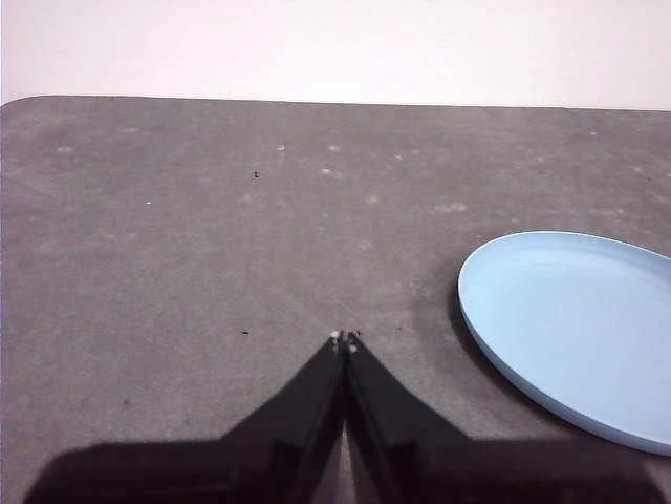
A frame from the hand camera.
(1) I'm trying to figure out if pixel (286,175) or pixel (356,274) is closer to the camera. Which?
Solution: pixel (356,274)
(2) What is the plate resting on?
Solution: The plate is on a grey-brown tabletop.
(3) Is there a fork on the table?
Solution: No, there is no fork on the table.
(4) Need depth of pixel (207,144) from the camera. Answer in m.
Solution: 0.563 m
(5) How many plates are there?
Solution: There is one plate.
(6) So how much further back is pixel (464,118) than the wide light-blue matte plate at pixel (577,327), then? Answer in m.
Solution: 0.402 m
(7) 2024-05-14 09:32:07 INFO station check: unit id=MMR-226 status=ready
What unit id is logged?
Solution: The logged unit id is MMR-226.
